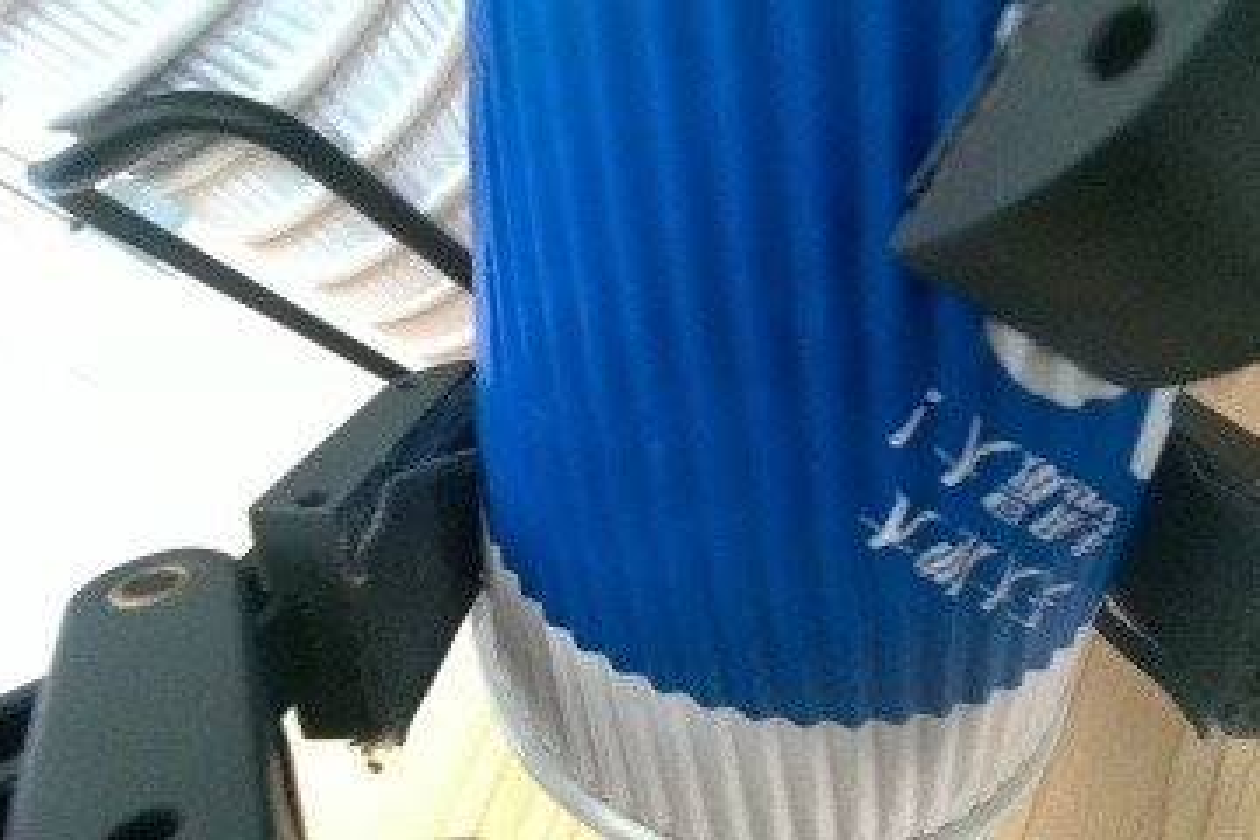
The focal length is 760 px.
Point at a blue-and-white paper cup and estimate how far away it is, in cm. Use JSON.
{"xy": [817, 481], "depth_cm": 6.2}
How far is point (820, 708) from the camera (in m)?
0.072
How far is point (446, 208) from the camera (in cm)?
14.2
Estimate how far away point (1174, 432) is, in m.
0.086
